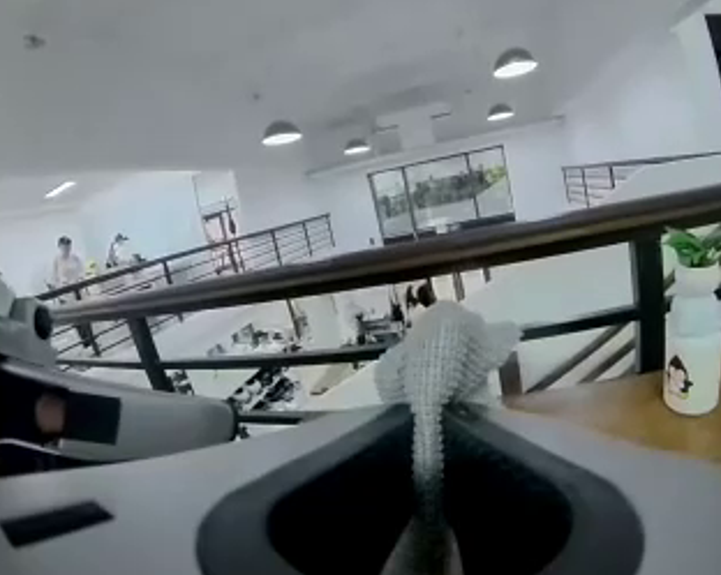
lens-to-pixel (361, 227) distance - 6.57 m
pixel (287, 257) vs pixel (544, 294) nearer - pixel (544, 294)
pixel (708, 386)-pixel (442, 458) closer to camera - pixel (442, 458)
